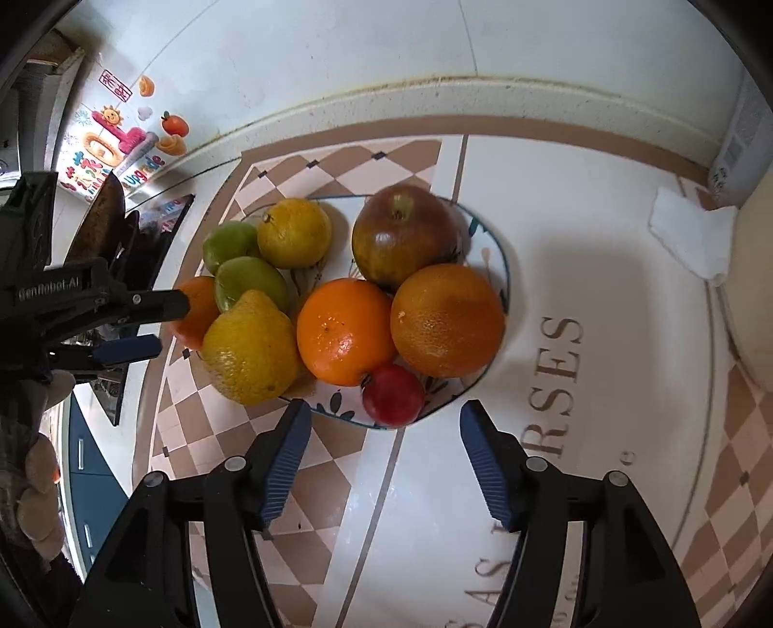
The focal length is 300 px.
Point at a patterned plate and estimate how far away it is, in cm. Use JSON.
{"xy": [500, 270], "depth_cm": 16.5}
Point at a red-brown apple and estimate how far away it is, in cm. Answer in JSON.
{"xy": [405, 236], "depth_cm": 15.1}
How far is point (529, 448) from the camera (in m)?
0.15
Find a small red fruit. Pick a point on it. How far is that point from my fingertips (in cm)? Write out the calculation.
Where the fingertips would meet: at (386, 410), depth ~ 12.9 cm
Small red fruit: at (393, 394), depth ~ 14.3 cm
Forward = object depth - fingertip depth = 14.3 - 12.9 = 1.4 cm
Right of the fingertips ~ 0.3 cm
Down from the fingertips ~ -0.4 cm
Total distance = sqrt(forward**2 + right**2 + down**2) = sqrt(1.4**2 + 0.3**2 + (-0.4)**2) = 1.5 cm
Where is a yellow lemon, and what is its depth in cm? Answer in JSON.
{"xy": [250, 347], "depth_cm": 15.2}
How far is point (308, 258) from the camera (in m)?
0.21
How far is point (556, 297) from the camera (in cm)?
17.5
